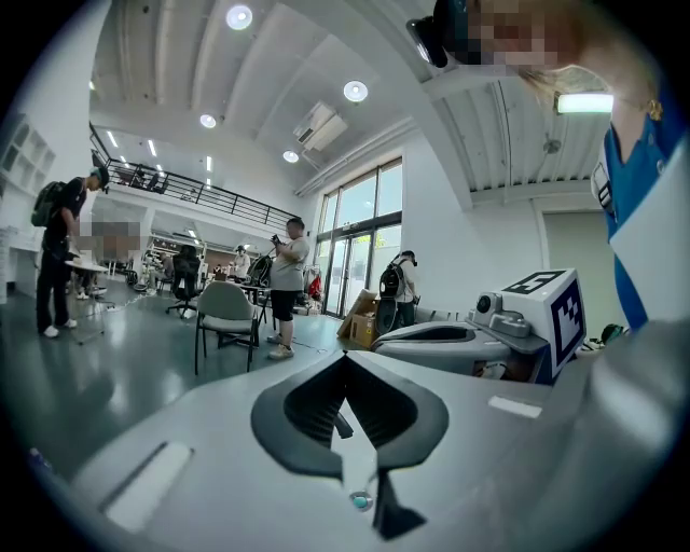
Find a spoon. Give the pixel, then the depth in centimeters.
I can't answer that: there isn't a spoon in the photo.
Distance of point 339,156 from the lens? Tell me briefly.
Looks like 487 cm.
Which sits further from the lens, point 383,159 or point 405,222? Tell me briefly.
Point 383,159.
